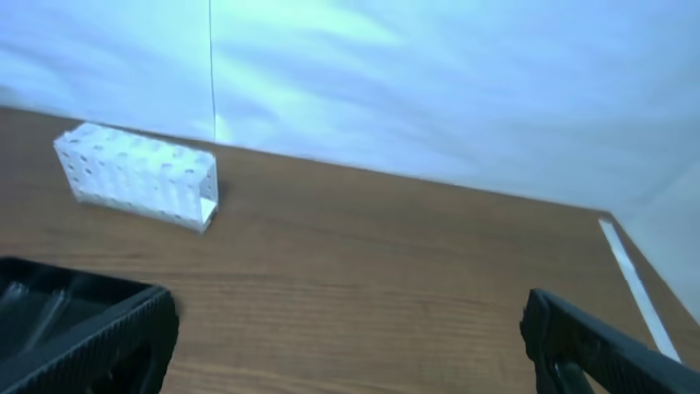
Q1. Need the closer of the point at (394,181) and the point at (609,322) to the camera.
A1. The point at (609,322)

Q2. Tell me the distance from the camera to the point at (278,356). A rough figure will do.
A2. 372 millimetres

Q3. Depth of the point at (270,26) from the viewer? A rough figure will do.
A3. 507 millimetres

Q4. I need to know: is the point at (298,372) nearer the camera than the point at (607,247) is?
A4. Yes

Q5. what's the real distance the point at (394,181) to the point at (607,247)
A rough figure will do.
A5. 390 millimetres

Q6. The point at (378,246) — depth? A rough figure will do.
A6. 518 millimetres

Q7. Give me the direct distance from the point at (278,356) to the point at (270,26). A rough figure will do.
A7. 432 millimetres

